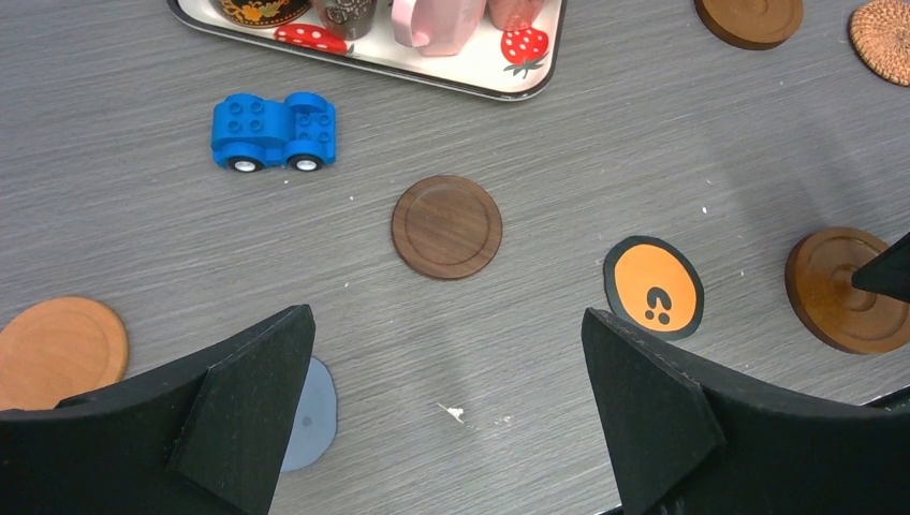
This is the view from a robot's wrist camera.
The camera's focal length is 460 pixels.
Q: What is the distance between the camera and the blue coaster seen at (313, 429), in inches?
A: Approx. 12.9 in
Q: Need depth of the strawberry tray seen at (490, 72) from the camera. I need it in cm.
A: Approx. 42.5 cm
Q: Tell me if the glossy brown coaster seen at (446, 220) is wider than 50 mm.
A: Yes
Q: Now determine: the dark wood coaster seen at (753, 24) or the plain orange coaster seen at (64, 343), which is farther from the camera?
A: The dark wood coaster
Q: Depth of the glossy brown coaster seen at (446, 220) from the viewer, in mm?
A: Approx. 378 mm
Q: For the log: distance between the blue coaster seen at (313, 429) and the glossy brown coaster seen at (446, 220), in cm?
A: Approx. 18.6 cm
